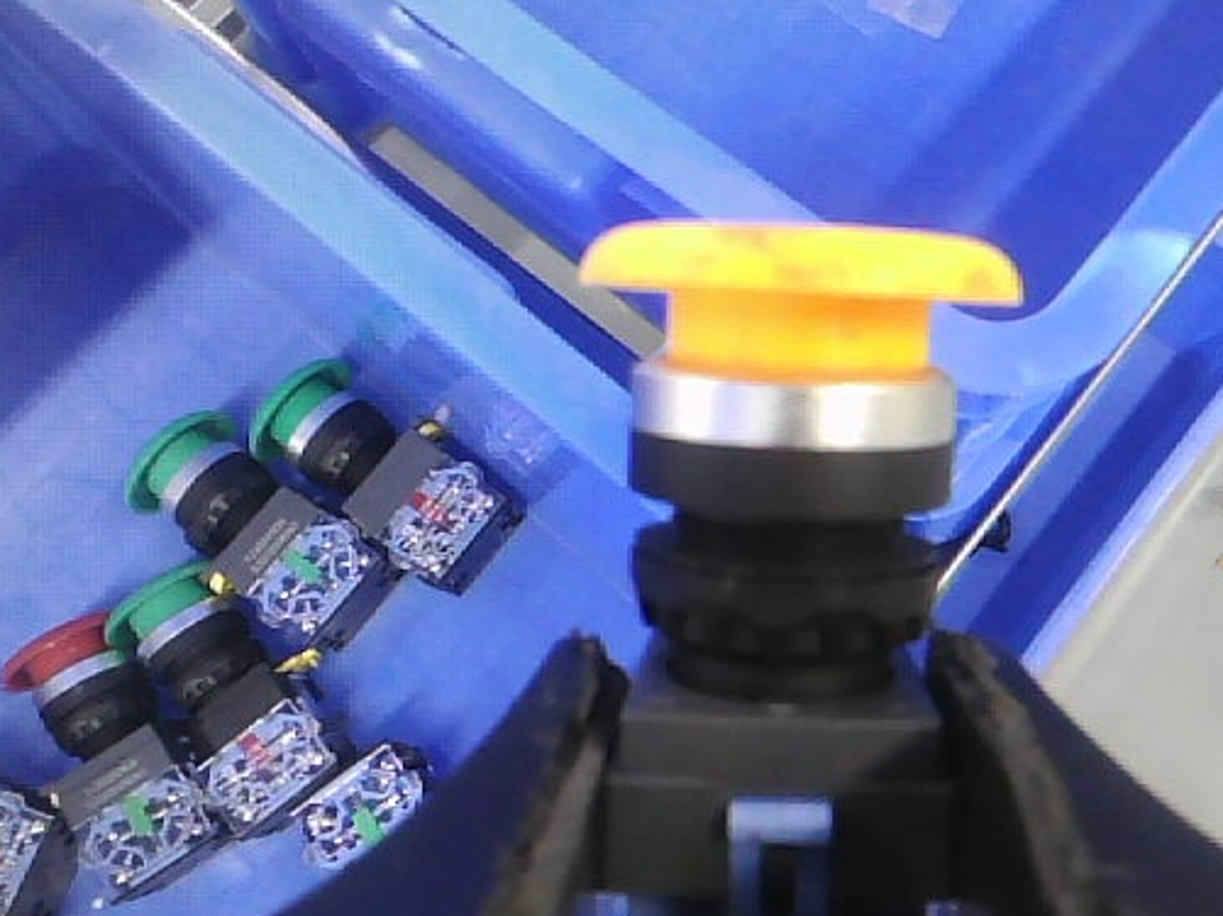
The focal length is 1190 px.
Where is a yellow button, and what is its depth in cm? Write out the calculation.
Position in the image: (797, 301)
Endpoints: (799, 380), (802, 226)
Span in pixels = sqrt((802 - 799)**2 + (380 - 226)**2) = 154 px
True span ~ 1.3 cm
Depth = focal length * true span / span in pixels = 1190 * 1.3 / 154 = 10.0 cm
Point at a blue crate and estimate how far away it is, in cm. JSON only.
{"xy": [1055, 89], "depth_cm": 43.5}
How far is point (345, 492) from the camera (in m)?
0.36
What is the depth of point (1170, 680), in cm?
111.7
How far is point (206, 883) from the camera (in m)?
0.35
